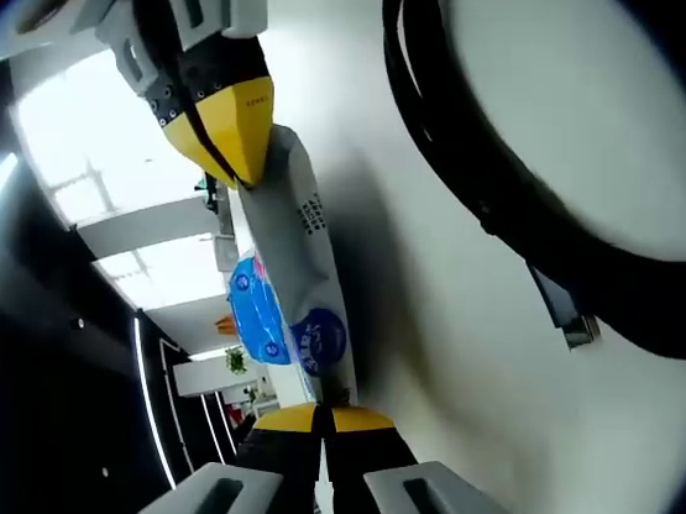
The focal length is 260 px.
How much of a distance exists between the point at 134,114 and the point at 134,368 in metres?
3.683

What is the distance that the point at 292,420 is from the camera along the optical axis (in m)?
0.081

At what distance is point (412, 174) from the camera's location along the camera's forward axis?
10.6 cm

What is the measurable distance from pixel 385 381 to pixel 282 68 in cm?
31.7

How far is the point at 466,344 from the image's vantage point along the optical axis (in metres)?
0.092

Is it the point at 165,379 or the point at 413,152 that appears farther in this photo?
the point at 165,379

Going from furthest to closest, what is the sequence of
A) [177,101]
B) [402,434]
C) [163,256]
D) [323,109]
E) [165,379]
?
[165,379] → [163,256] → [323,109] → [402,434] → [177,101]

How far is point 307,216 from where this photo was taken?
0.112 meters

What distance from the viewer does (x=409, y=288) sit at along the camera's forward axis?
0.121 meters

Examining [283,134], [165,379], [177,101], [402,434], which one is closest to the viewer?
[177,101]

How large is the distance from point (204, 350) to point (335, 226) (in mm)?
6562

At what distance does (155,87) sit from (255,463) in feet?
0.466

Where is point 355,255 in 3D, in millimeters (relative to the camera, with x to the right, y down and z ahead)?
(8, -1, 163)

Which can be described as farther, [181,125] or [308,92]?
[308,92]

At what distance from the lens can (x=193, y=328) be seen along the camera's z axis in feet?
15.546

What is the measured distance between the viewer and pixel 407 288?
12.3 centimetres

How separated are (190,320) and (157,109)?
5.577 meters

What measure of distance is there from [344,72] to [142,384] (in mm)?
4721

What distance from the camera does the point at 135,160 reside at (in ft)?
6.324

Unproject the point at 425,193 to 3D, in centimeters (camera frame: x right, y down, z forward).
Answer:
(3.4, -2.7, 10.2)

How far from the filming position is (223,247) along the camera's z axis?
2674 millimetres

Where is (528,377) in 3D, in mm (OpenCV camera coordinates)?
(65, 39, 65)
